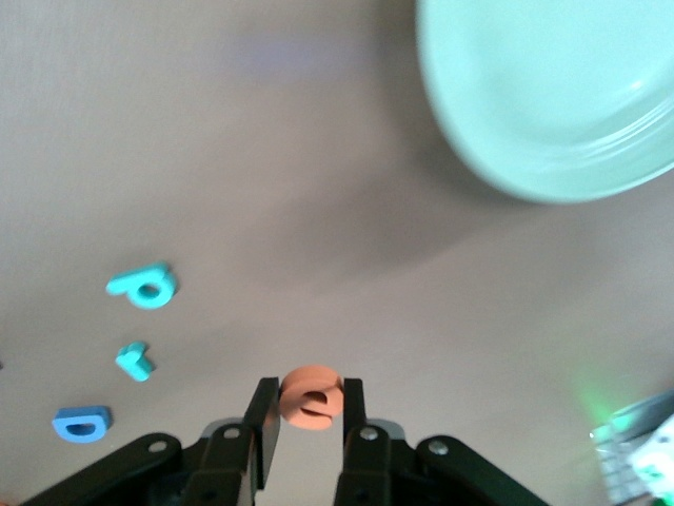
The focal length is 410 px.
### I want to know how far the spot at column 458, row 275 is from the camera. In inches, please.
Approximately 10.6 inches.

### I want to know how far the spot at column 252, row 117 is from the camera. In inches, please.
Approximately 7.7 inches.

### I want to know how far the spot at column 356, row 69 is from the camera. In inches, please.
Approximately 7.5 inches.

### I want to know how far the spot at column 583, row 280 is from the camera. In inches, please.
Approximately 11.5 inches.

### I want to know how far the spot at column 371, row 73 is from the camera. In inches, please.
Approximately 7.6 inches.

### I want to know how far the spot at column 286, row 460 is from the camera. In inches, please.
Approximately 13.6 inches.

